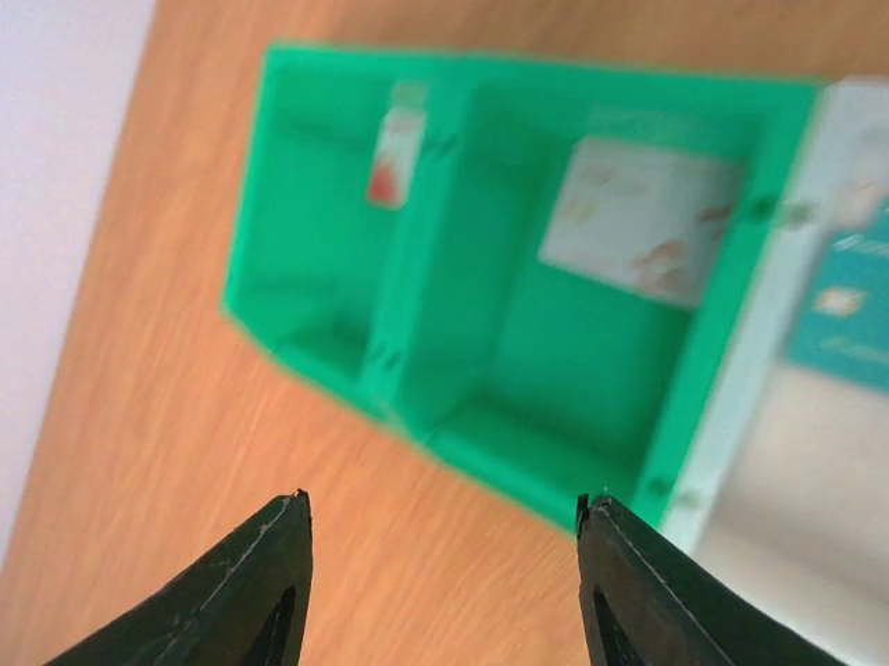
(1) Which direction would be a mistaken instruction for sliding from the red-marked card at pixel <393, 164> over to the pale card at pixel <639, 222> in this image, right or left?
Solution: Left
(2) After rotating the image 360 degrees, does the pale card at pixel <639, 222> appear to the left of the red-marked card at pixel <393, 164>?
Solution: No
